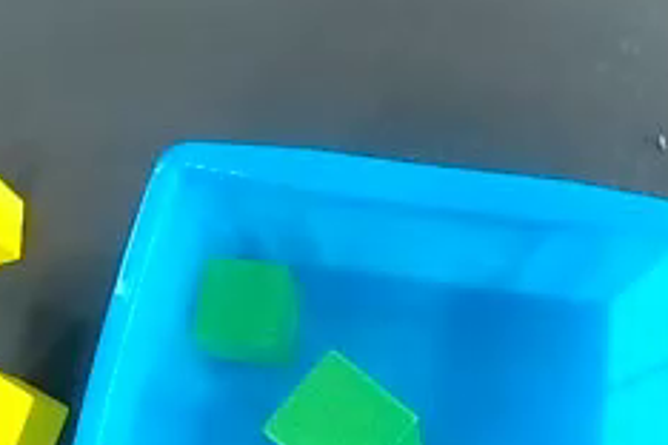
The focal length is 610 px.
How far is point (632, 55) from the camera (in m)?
0.266
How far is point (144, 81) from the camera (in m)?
0.276
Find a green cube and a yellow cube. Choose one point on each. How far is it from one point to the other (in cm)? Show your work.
Green cube: at (246, 323), depth ≈ 20.5 cm
Yellow cube: at (9, 417), depth ≈ 18.9 cm
Gap in the image plane ≈ 9.8 cm
Depth gap = 20.5 - 18.9 = 1.6 cm
Total distance = √(gap in the image plane² + depth gap²) = √(9.8² + 1.6²) = 9.9 cm
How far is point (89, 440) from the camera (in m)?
0.145
